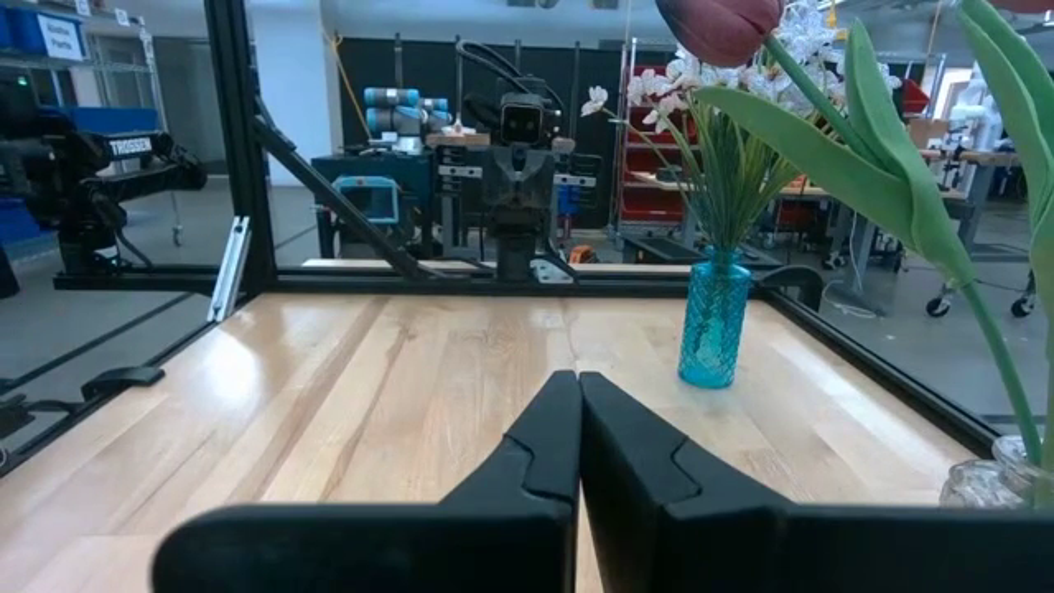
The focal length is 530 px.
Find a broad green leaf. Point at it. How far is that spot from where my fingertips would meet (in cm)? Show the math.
Where the fingertips would meet: pixel (581, 390), depth ~ 10.9 cm
Broad green leaf: pixel (873, 191), depth ~ 18.7 cm
Ahead = object depth - fingertip depth = 18.7 - 10.9 = 7.8 cm
Right of the fingertips ~ 11.1 cm
Down from the fingertips ~ -5.7 cm
Distance = sqrt(ahead**2 + right**2 + down**2) = sqrt(7.8**2 + 11.1**2 + (-5.7)**2) = 14.7 cm
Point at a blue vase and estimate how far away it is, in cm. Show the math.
Location: (718, 289)
Edge pixels: (703, 385), (725, 250)
Size in pixels = sqrt((725 - 703)**2 + (385 - 250)**2) = 137 px
Real size ~ 13.1 cm
Depth = focal length * real size / size in pixels = 530 * 13.1 / 137 = 50.7 cm
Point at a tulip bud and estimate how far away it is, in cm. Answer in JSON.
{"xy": [722, 27], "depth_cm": 20.3}
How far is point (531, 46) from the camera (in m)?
4.384
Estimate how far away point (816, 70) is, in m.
0.382
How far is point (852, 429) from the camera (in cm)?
45.0
